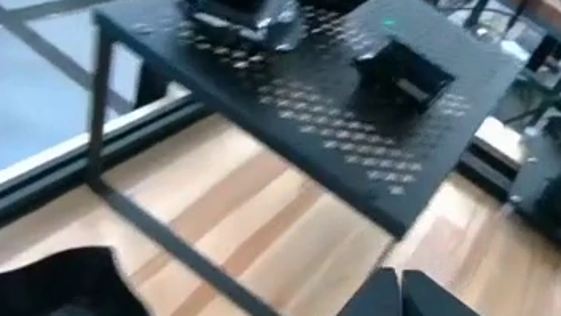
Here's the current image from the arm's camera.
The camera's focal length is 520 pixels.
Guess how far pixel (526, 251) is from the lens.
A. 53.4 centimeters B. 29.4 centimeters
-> A
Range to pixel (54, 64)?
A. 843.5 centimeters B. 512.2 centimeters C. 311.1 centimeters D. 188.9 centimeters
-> D
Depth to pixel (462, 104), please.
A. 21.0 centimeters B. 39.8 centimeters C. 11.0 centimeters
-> B
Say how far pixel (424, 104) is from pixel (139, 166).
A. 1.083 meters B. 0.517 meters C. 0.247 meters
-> C
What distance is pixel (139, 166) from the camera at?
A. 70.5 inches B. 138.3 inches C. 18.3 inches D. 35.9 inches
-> C
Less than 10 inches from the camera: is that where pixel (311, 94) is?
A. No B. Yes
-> A
